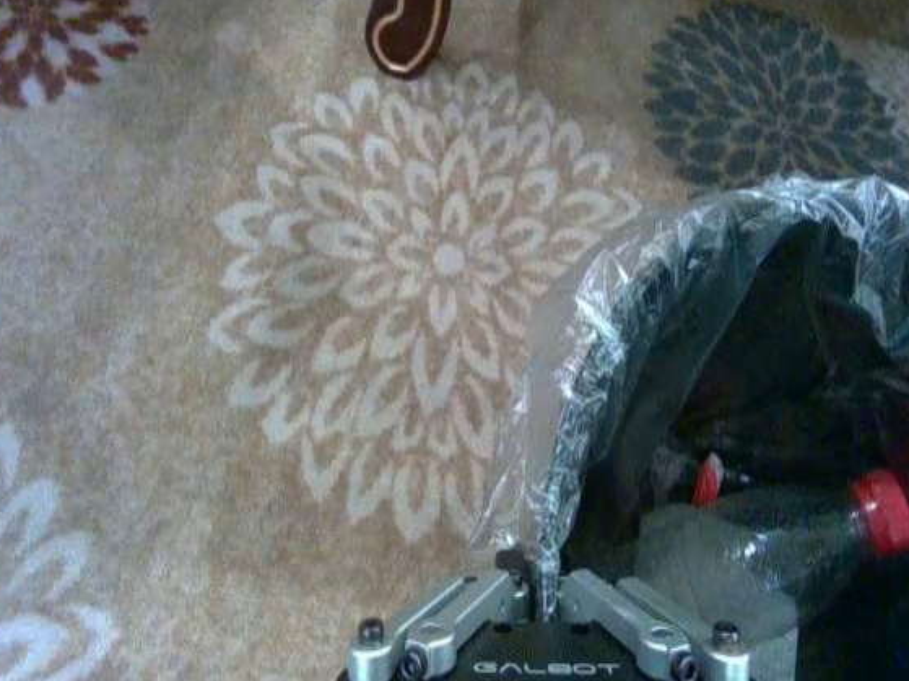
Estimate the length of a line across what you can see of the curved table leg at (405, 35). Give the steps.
Actual size ≈ 8.7 cm
Edge pixels: (366, 35), (443, 35)
Apparent size = 443 - 366 = 77 px
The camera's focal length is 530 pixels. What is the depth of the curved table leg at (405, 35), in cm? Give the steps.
Distance = focal length * actual size / apparent size = 530 * 8.7 / 77 = 59.9 cm
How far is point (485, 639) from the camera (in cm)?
13.6
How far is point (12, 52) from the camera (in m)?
0.549
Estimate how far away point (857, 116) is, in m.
0.712
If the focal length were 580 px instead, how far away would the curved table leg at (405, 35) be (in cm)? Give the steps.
Distance = focal length * actual size / apparent size = 580 * 8.7 / 77 = 65.5 cm
